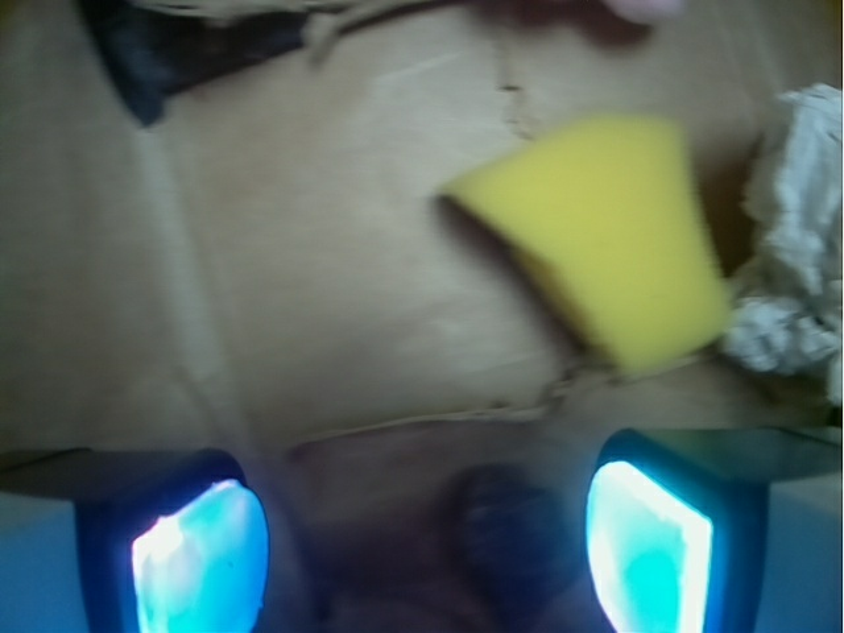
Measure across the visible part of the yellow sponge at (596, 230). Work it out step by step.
True size ≈ 5.5 cm
Edge pixels: (547, 133), (666, 367)
Size in pixels = √((666 - 547)² + (367 - 133)²) = 263 px
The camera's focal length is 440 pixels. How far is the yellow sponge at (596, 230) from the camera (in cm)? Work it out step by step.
Depth = focal length · true size / size in pixels = 440 · 5.5 / 263 = 9.2 cm
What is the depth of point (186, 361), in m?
0.122
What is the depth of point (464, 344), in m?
0.119
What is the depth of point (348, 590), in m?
0.126
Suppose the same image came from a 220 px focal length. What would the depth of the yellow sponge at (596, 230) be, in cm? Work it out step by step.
Depth = focal length · true size / size in pixels = 220 · 5.5 / 263 = 4.6 cm
